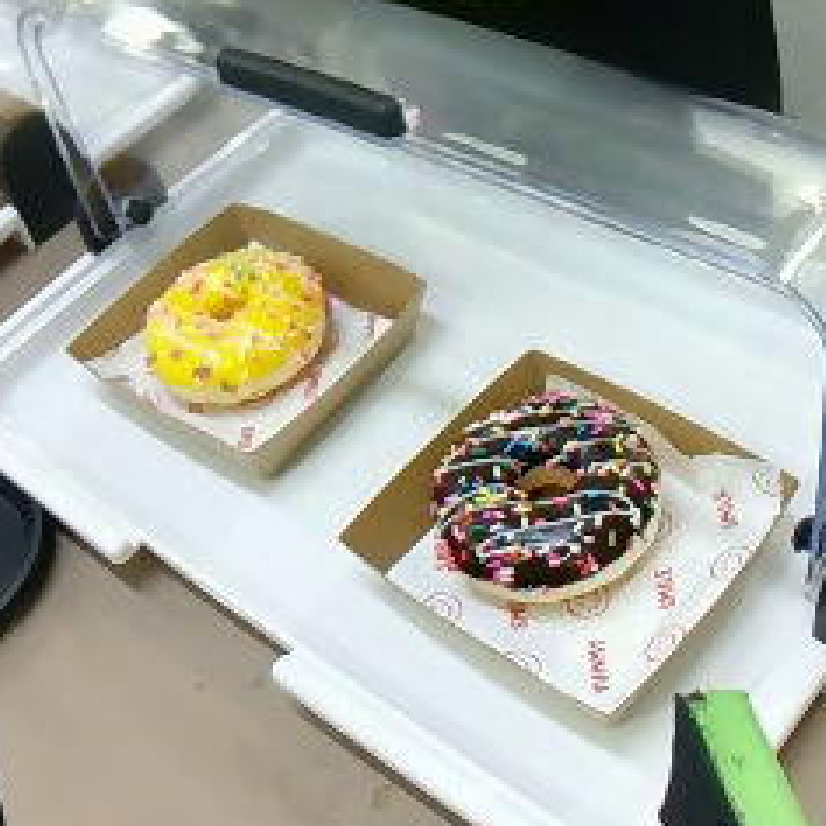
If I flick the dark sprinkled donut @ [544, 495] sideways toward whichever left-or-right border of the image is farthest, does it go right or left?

Left.

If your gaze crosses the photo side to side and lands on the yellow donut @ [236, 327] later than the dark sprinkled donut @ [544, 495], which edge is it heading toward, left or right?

Left.

